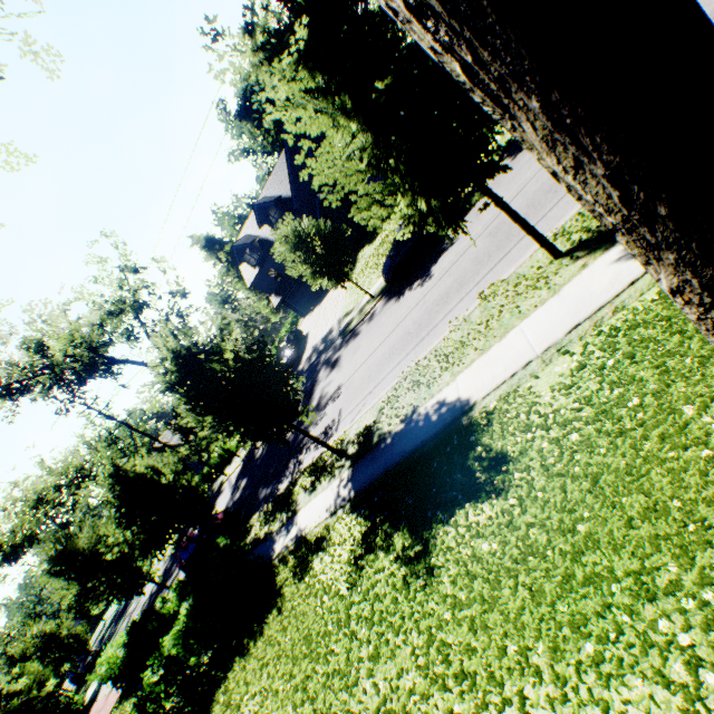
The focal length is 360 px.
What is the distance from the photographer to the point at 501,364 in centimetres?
694

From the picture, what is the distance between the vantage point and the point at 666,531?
3119 millimetres

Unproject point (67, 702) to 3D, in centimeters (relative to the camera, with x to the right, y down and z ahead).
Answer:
(-2037, 2430, 2512)

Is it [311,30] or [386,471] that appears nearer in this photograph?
[311,30]

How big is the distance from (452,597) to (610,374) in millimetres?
3595

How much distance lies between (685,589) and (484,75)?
3.85 m

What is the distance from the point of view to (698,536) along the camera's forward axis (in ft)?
9.62

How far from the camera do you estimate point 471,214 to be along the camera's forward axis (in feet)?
46.0

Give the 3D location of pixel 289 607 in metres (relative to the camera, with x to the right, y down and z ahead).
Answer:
(-1.57, 5.81, 8.28)

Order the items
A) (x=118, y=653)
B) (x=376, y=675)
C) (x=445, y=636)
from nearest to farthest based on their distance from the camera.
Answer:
(x=445, y=636)
(x=376, y=675)
(x=118, y=653)

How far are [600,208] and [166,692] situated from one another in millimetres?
12803

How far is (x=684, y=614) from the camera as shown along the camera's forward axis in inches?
107

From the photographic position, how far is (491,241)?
35.7 ft

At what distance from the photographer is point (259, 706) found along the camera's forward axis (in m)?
6.85

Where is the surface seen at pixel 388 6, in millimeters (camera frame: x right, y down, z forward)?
(100, -1107, 1126)

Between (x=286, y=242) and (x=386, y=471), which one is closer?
(x=386, y=471)

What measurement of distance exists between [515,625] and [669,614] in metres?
1.46

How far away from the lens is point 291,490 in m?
13.3

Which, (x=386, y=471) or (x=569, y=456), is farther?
(x=386, y=471)

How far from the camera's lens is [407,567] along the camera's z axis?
5703mm

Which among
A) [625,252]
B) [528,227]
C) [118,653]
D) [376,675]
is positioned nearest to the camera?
[376,675]

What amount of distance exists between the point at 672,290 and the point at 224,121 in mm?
84390

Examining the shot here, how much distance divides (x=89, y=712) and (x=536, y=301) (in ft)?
116
